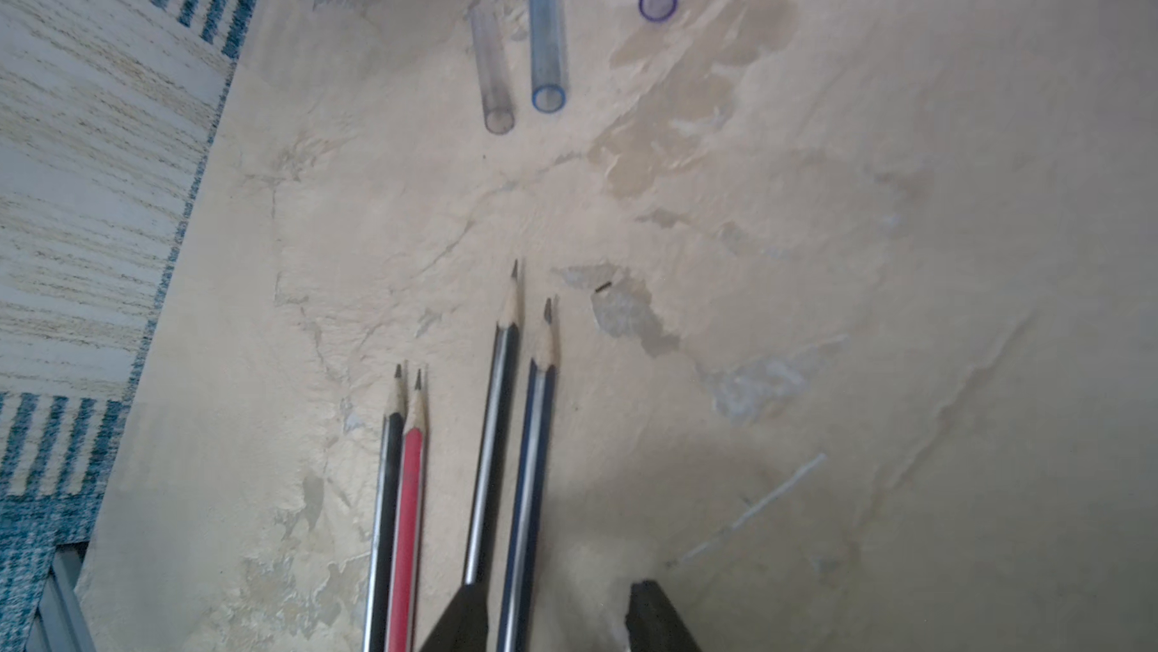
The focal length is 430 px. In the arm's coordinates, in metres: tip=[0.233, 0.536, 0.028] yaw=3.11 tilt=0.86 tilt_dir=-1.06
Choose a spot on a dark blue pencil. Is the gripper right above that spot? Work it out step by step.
Dark blue pencil: pixel (528, 486)
Spot straight below the gripper: (589, 602)
Gap right in the image ~ -0.016 m
Gap up in the image ~ 0.026 m
Image right, in the arm's axes = (cos(yaw), sin(yaw)) = (cos(3.11), sin(3.11)) = (-1.000, 0.032)
Image up, in the arm's axes = (-sin(yaw), cos(yaw)) = (-0.032, -1.000)
Move = gap right * image right + gap up * image up = -0.016 * (-1.000, 0.032) + 0.026 * (-0.032, -1.000) = (0.015, -0.027) m
Target = tip + move = (0.233, 0.536) + (0.015, -0.027) = (0.248, 0.509) m
Length of the move = sqrt(0.015**2 + (-0.027)**2) = 0.031 m
Lined up (within 0.02 m)? 0.031 >= 0.02, so no
